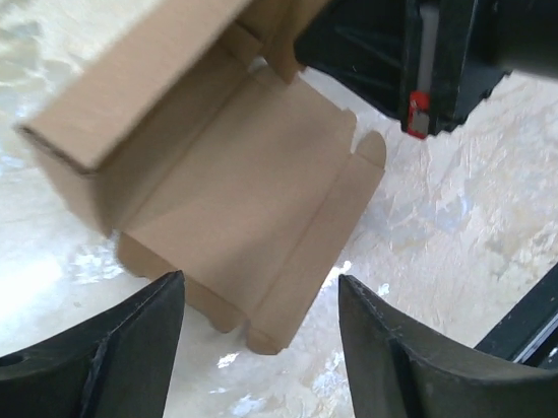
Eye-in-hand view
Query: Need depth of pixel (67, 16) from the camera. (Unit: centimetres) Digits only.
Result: 22
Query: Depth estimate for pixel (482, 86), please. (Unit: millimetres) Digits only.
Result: 142
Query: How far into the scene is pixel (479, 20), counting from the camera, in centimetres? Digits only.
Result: 12
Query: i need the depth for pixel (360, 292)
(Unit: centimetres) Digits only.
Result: 12
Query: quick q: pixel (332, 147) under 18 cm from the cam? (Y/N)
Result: N
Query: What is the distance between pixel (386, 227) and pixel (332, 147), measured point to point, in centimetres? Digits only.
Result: 6
